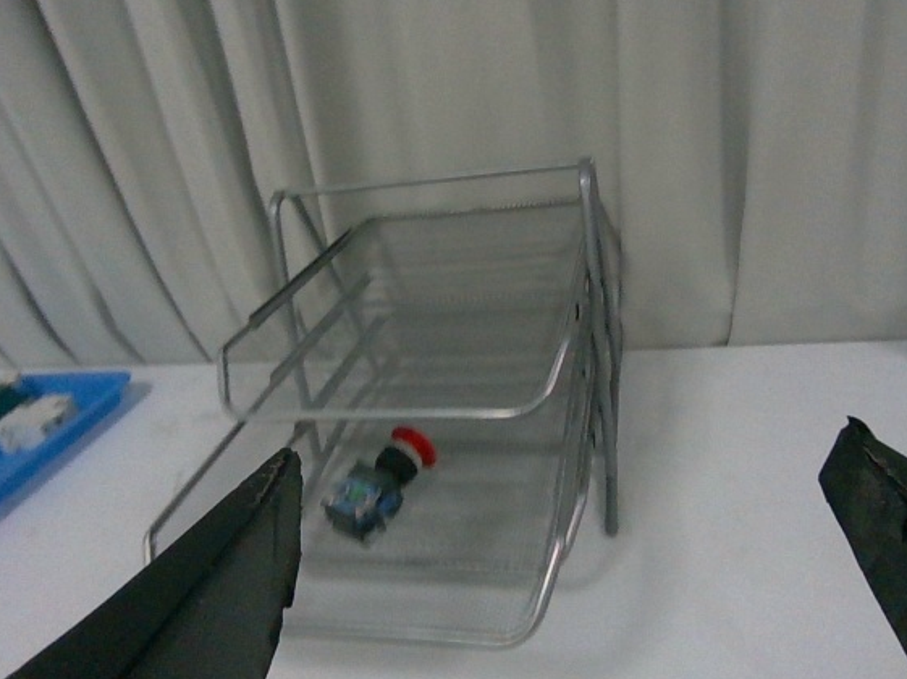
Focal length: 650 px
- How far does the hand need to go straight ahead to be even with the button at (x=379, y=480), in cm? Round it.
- Roughly 23 centimeters ahead of the tips.
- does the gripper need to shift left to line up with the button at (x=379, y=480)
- Yes.
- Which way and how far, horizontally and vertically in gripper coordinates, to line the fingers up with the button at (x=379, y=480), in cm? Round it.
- Move 8 centimeters to the left and 24 centimeters down.
